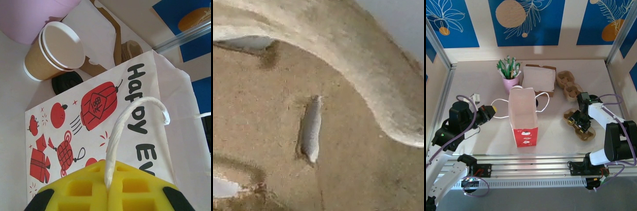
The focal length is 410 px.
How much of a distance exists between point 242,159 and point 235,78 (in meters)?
0.024

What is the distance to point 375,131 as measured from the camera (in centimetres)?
6.8

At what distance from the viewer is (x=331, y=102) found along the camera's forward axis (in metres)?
0.097

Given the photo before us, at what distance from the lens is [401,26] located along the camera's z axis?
8.8 centimetres

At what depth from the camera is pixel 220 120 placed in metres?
0.114

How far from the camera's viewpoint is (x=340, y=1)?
0.153 feet

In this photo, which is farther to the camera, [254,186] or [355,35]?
[254,186]

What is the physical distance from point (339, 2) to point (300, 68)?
0.053m

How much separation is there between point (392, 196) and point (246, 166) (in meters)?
0.064

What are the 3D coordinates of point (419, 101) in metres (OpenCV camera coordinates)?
(0.013, -0.001, 0.050)

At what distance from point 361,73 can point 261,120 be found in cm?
6.4

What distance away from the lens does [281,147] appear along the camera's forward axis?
0.112 metres

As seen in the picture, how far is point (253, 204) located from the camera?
0.120m

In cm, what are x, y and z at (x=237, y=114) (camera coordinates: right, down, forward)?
(-2.0, 0.2, 11.2)

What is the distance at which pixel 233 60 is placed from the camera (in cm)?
10.4

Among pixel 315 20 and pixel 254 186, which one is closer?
pixel 315 20

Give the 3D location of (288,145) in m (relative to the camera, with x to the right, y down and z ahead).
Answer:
(-0.007, 0.011, 0.111)

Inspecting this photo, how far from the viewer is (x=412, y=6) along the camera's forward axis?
0.085 meters
